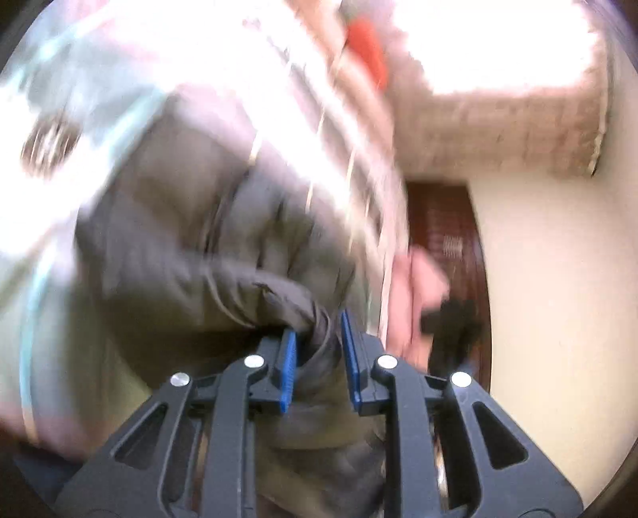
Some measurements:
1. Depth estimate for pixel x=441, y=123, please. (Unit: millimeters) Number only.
1298
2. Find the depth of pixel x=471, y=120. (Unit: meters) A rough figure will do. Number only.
1.20
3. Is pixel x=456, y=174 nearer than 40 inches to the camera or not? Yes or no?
No
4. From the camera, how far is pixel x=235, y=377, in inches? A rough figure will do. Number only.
3
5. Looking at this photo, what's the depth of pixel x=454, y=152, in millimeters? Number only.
1460
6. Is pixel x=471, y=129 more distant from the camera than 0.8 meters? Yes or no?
Yes
